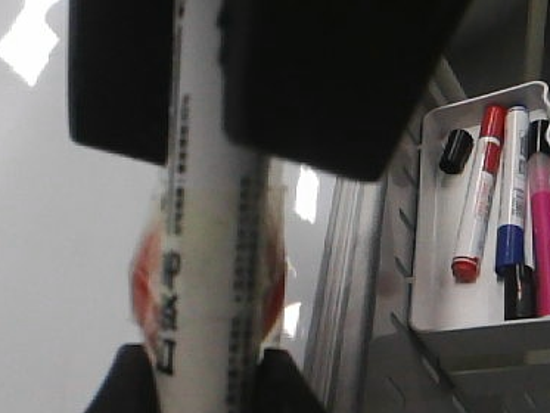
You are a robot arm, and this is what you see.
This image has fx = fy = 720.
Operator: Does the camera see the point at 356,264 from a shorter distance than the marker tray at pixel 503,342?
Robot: yes
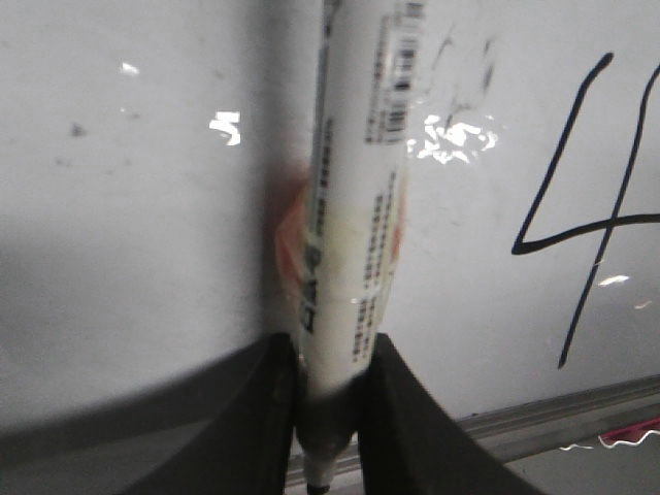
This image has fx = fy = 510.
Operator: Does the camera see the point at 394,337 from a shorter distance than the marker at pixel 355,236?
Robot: no
